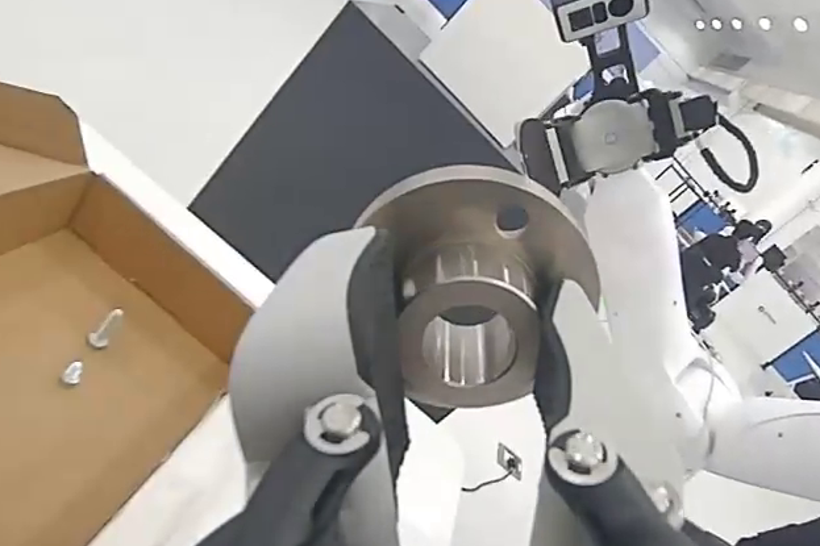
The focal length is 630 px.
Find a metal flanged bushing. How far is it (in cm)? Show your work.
Location: (479, 240)
Edges: (455, 165), (520, 396)
Size in pixels = sqrt((520 - 455)^2 + (396 - 165)^2) = 240 px
True size: about 5.1 cm
Depth = focal length * true size / size in pixels = 630 * 5.1 / 240 = 13.4 cm
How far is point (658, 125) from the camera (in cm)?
43.4
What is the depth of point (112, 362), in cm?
49.7
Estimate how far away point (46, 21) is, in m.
2.06
